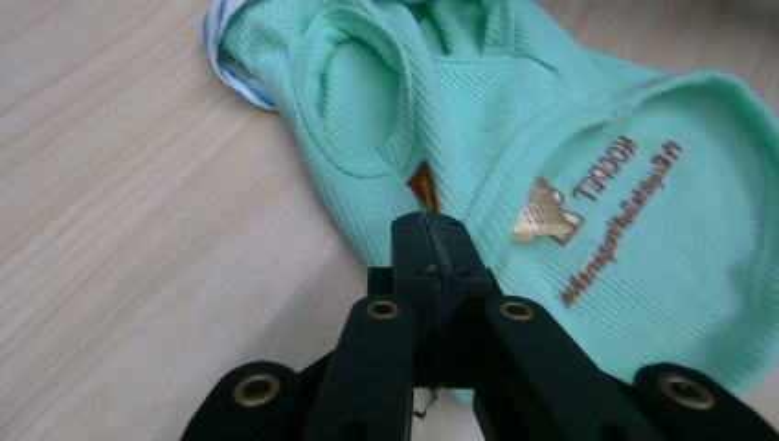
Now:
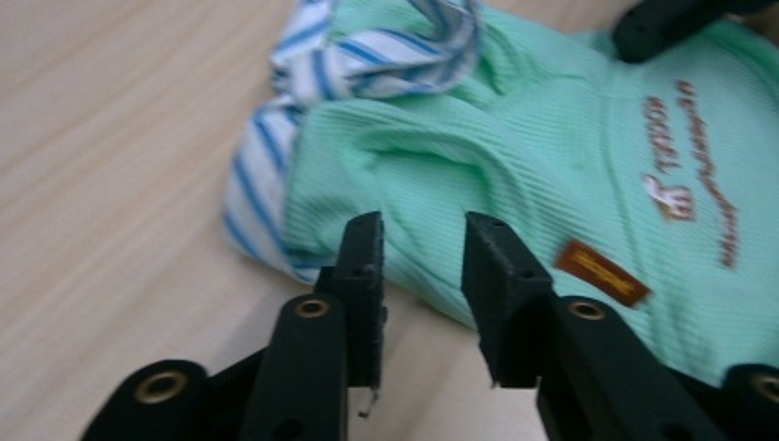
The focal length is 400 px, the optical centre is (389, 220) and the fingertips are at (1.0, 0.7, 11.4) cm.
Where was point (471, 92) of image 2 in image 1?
[448, 32]
